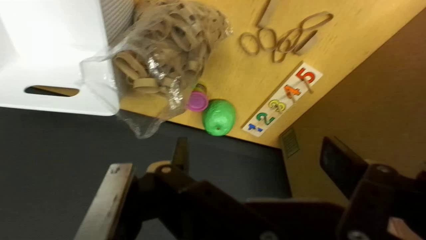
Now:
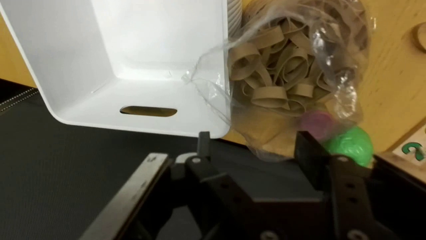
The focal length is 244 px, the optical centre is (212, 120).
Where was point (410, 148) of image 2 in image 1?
[261, 116]
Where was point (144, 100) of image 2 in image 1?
[48, 79]
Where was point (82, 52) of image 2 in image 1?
out of view
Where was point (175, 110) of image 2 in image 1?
[76, 90]
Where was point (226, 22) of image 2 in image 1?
[105, 32]
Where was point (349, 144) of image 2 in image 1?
[218, 116]
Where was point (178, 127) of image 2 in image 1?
[80, 107]
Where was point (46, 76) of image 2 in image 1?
out of view
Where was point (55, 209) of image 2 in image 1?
out of view
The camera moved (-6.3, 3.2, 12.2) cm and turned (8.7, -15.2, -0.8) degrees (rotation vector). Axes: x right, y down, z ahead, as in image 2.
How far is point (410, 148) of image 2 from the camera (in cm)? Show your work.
Match in image 1: (261, 116)
Lens distortion: small
With the camera's turn undone = (261, 116) rotated by (-8.7, 15.2, 0.8) degrees = (335, 156)
Shift in x = 335 - 410 = -75 px
Pixels from centre = 335 - 212 = 123 px
Depth = (focal length * move right - pixels from centre * move ahead) / shift = (244 * (-6.3) - 123 * 12.2) / (-75) = (-1537.2 - 1500.6) / (-75) = -3037.8 / (-75) = 40.5 cm
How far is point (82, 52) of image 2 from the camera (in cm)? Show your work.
Match in image 1: out of view, so can't triangulate
Estimated depth ~ 42.6 cm
